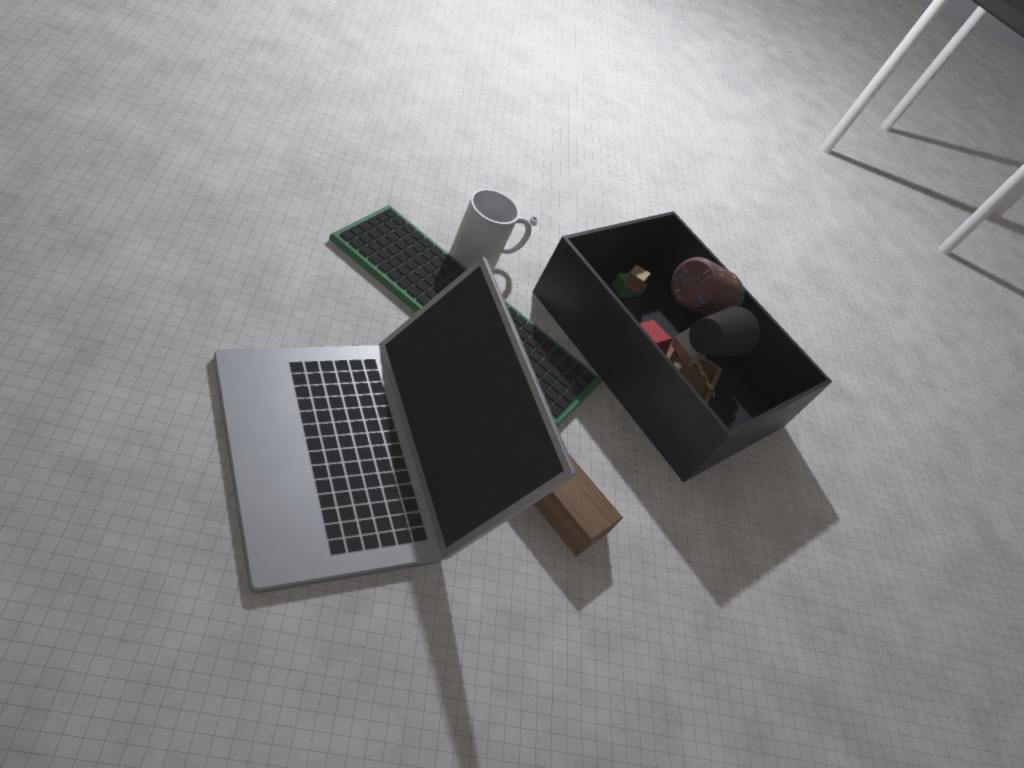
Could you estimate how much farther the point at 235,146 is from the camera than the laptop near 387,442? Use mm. 248 millimetres.
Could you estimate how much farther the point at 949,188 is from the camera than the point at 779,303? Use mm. 642 millimetres.
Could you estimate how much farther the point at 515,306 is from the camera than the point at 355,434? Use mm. 262 millimetres.
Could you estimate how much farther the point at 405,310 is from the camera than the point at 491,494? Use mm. 252 millimetres.
